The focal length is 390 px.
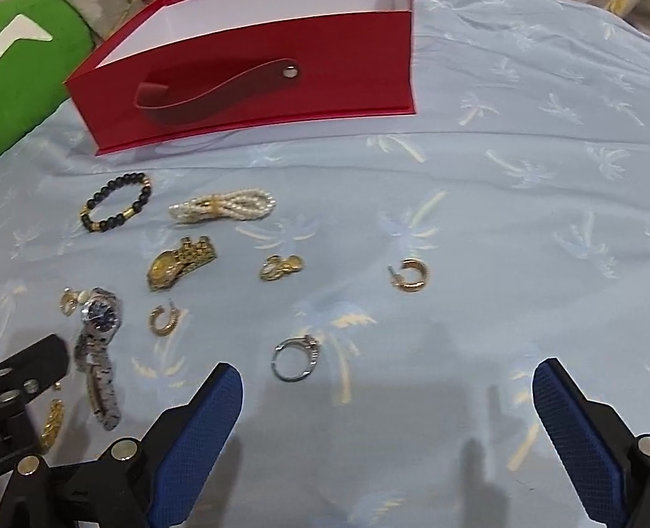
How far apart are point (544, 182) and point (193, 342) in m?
0.239

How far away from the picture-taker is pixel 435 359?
0.547ft

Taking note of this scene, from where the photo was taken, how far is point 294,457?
14.9 cm

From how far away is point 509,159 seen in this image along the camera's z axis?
0.249 meters

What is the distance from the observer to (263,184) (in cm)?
26.1

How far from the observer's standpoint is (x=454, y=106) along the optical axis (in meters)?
0.304

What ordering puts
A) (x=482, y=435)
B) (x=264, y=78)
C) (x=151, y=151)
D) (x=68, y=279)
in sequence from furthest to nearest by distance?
(x=151, y=151) > (x=264, y=78) > (x=68, y=279) > (x=482, y=435)

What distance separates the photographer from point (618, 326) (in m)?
0.156

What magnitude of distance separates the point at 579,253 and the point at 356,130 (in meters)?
0.187

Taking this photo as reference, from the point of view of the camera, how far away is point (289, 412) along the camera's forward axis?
162 millimetres

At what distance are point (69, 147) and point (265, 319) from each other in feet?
1.227

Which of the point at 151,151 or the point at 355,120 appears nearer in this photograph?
the point at 355,120

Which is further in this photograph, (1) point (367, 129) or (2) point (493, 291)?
(1) point (367, 129)

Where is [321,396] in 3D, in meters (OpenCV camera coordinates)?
(-0.003, 0.058, 0.165)

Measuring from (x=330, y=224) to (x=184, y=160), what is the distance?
150 mm

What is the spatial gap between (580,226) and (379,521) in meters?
0.199

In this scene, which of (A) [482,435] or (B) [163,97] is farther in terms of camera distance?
(B) [163,97]

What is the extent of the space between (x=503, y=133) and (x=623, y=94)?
8.21 inches

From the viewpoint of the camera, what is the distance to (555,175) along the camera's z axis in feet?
0.764

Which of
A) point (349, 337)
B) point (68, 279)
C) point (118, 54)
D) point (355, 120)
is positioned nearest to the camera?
point (349, 337)

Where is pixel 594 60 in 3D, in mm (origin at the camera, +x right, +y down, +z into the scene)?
(322, -258, 349)

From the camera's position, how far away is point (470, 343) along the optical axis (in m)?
0.169

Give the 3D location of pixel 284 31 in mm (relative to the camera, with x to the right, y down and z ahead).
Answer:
(-36, -170, 251)
